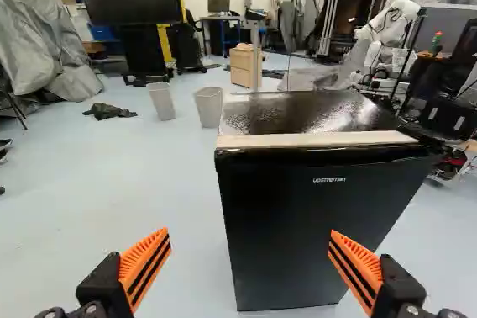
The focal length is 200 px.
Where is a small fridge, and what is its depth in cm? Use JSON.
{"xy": [318, 223], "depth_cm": 52.2}
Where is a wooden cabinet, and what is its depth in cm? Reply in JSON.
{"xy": [245, 66], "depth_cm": 319.2}
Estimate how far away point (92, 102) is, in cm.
315.4
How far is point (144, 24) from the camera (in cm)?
307.0
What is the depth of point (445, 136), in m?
1.34
